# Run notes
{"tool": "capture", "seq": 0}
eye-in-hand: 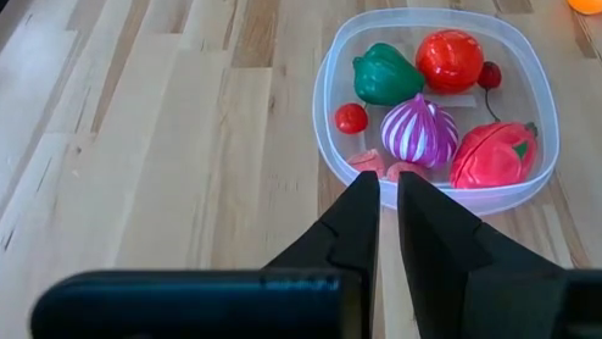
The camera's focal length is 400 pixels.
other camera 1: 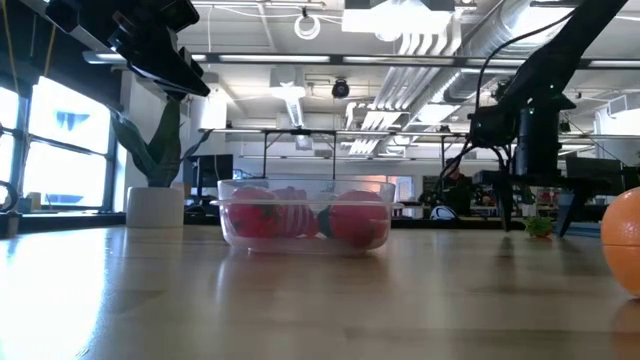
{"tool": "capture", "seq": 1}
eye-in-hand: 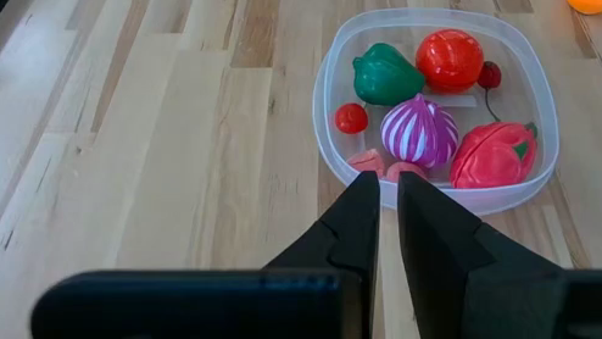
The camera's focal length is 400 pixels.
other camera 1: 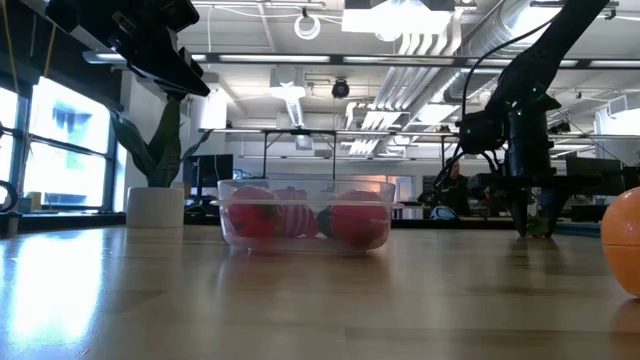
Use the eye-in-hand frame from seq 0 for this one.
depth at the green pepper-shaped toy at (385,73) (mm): 308
